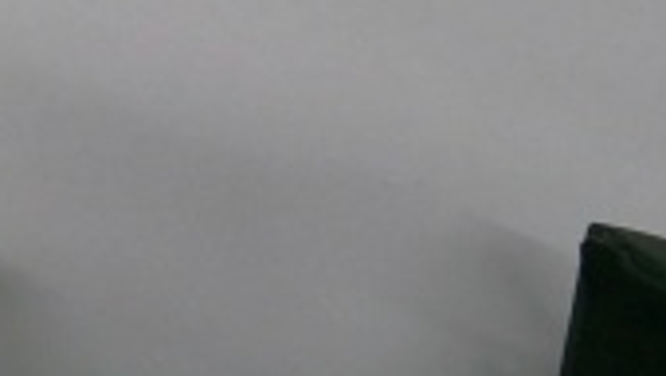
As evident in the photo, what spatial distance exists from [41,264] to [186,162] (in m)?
0.024

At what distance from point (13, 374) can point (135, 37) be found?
5.4cm

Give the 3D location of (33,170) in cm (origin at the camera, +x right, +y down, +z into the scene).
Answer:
(-4.0, -0.2, 10.9)

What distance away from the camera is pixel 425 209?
12.0 centimetres

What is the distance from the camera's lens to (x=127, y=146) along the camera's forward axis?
0.375 feet

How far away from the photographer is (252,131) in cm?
12.0

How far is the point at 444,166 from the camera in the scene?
12.5 cm

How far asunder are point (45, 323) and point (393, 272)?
45 mm

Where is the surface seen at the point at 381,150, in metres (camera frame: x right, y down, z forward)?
(0.006, -0.005, 0.124)

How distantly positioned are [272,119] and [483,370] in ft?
0.142

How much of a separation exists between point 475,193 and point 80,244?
54 mm

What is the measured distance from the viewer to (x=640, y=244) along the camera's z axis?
0.083 meters

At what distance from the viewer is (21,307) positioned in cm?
9.9

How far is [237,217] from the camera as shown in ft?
0.370

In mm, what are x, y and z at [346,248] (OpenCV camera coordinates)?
(1, 8, 114)

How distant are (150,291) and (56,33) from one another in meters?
0.044

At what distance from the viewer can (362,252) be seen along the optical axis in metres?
0.115

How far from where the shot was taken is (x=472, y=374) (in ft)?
0.359
